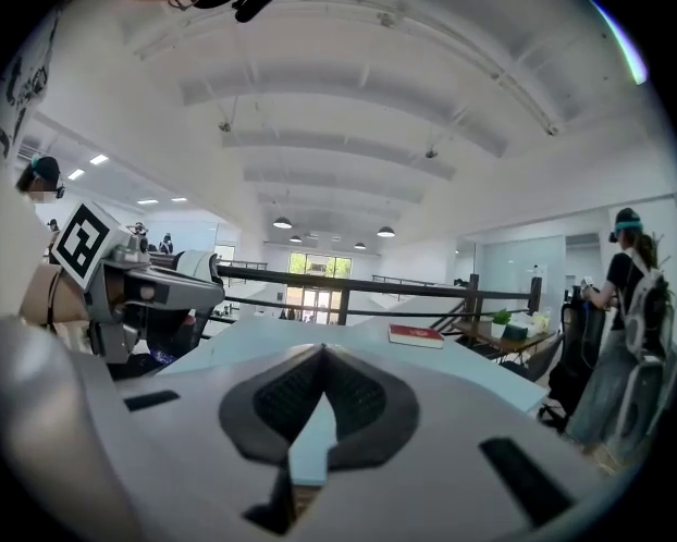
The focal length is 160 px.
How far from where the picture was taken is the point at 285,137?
291.1cm

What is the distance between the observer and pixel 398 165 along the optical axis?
362.1cm

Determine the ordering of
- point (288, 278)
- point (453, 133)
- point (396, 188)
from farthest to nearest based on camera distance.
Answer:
1. point (396, 188)
2. point (453, 133)
3. point (288, 278)

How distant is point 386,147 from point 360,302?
214.23 inches

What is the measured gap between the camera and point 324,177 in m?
4.434

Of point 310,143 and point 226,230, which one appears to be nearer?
point 310,143

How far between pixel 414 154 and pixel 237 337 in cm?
451.7

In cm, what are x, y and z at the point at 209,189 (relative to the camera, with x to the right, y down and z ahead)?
(-307.4, -194.9, 302.0)

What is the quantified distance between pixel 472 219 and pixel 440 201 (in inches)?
54.28

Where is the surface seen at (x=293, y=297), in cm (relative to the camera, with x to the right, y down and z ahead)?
(-186.0, 111.1, 656.5)

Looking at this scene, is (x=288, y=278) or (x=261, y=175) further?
(x=261, y=175)

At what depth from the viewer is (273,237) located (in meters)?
6.480

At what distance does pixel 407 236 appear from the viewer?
5.748m

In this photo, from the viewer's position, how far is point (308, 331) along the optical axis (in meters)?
0.832

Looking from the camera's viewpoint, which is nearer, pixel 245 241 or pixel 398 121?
pixel 398 121

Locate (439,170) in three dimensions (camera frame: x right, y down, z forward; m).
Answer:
(2.611, -2.550, 3.459)

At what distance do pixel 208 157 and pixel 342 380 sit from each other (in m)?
4.535

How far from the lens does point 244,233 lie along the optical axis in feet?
16.541

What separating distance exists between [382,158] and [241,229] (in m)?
4.777

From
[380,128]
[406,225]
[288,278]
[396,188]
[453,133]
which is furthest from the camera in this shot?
[406,225]

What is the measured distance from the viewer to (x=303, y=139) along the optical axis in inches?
117.20

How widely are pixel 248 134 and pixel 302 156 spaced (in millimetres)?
1368

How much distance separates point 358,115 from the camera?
230.8 cm
